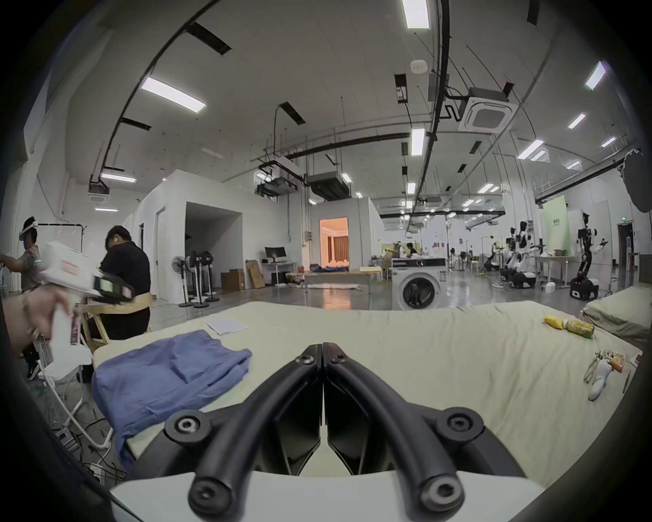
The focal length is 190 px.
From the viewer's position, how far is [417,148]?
382.7 centimetres

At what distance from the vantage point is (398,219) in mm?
8049

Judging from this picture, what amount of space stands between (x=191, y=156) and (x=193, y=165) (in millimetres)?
404

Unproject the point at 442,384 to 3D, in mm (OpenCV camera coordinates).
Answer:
(291, 308, 361)

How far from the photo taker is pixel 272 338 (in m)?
0.726

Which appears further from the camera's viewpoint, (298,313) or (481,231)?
(481,231)

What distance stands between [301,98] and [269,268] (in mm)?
5433

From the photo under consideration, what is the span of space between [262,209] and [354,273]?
210.86 inches

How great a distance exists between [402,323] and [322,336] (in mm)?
390

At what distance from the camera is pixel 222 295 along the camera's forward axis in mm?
4573

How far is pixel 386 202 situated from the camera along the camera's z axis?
8.640 m

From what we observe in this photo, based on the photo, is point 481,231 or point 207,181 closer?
point 207,181

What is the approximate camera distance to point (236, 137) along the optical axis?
5544 mm

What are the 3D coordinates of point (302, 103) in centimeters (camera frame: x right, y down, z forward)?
(-69.7, -456.9, 434.8)

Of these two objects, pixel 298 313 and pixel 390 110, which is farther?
pixel 390 110

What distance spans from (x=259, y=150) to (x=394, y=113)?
5.231m

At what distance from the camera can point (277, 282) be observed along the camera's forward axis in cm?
609.9

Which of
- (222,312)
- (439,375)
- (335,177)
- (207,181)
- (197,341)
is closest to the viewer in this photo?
(439,375)

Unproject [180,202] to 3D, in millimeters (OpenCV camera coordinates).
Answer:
(-3391, -1360, 3507)

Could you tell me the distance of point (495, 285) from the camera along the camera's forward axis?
3720mm

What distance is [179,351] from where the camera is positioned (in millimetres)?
463

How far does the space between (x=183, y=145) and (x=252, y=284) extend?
19.556 feet

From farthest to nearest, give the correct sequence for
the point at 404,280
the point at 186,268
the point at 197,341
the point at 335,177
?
1. the point at 335,177
2. the point at 186,268
3. the point at 404,280
4. the point at 197,341
